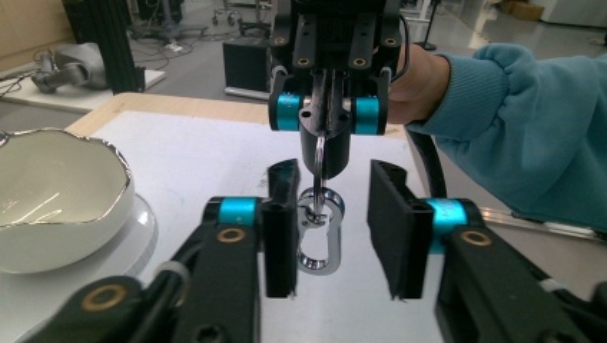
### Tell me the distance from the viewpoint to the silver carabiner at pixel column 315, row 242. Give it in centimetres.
33.6

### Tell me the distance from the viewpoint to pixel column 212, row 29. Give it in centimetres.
353.1

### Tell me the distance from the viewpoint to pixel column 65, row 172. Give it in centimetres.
30.7

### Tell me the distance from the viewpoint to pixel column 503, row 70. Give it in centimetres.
24.6

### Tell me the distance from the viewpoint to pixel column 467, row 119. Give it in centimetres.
25.2

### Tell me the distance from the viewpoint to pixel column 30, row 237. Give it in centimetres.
22.1

